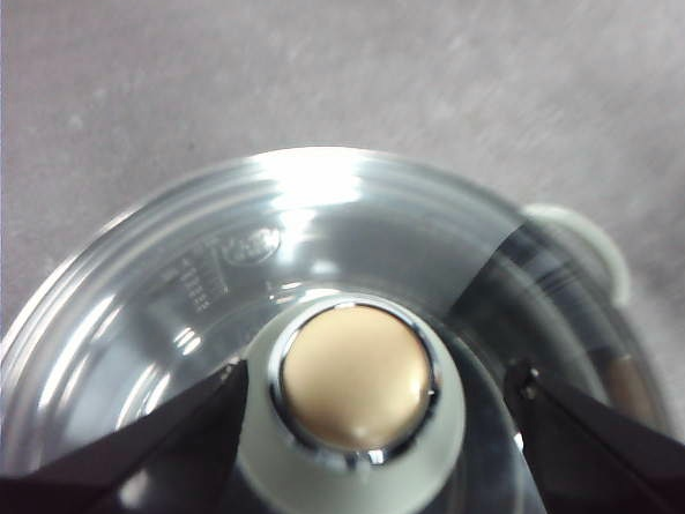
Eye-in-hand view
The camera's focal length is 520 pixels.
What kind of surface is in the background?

It is a plain, mottled grey surface.

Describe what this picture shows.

A shiny, round lid with a pale knob topped by a tan disc is seen from above, with two dark gripper fingers on either side of the knob.

For this image, determine the depth of the knob at [356, 389]. Answer in inches. Digits only.

5.4

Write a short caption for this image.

A gripper reaches for the knob on a shiny round lid.

